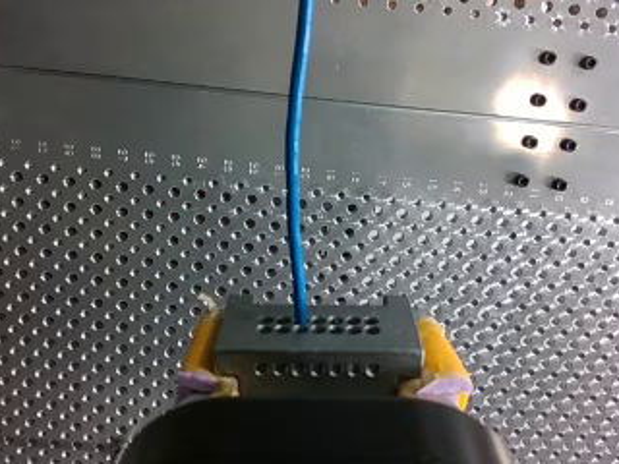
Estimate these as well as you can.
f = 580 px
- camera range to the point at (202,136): 442 mm
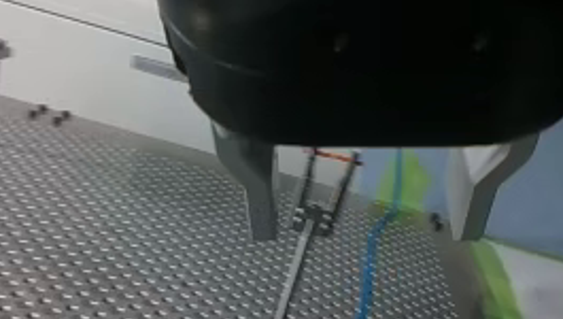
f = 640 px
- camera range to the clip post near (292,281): 461 mm
